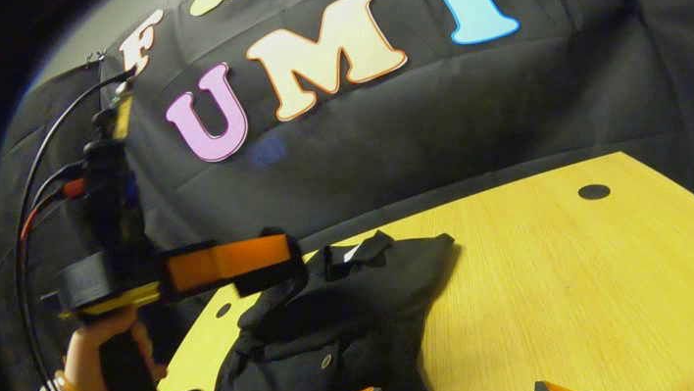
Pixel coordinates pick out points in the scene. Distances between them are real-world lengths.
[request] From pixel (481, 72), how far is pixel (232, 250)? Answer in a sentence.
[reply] The 3D distance between pixel (481, 72) and pixel (232, 250) comes to 68.8 centimetres.
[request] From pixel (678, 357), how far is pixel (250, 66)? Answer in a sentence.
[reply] The 3D distance between pixel (678, 357) and pixel (250, 66) comes to 102.4 centimetres.
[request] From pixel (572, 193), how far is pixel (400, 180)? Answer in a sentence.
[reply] The 3D distance between pixel (572, 193) and pixel (400, 180) comes to 44.7 centimetres.
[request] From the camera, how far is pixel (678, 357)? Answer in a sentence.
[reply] The camera depth at pixel (678, 357) is 12.0 centimetres.
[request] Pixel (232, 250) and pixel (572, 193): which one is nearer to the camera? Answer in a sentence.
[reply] In the comparison between pixel (232, 250) and pixel (572, 193), the closer to the camera is pixel (232, 250).
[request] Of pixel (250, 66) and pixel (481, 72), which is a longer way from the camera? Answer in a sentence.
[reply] Between pixel (250, 66) and pixel (481, 72), the more distant from the lens is pixel (250, 66).
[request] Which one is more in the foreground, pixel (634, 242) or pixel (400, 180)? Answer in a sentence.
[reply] Between pixel (634, 242) and pixel (400, 180), the one that comes first in depth is pixel (634, 242).
